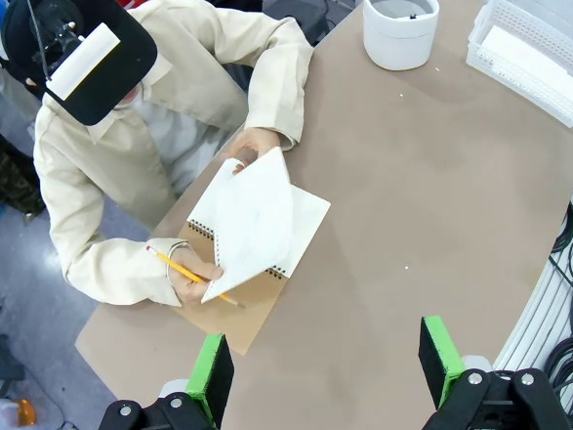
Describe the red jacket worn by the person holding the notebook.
The person's jacket is cream, not red.
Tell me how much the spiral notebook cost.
Can't tell from the photo.
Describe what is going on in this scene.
A person in a cream jacket and a dark cap sits at a brown table, holding a pencil and turning the pages of a spiral notebook. A white container and a white plastic basket sit at the far side of the table. Two black gripper fingers with green pads show at the bottom of the view.
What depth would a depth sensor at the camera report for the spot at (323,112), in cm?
In this image, the depth of the spot at (323,112) is roughly 62.9 cm.
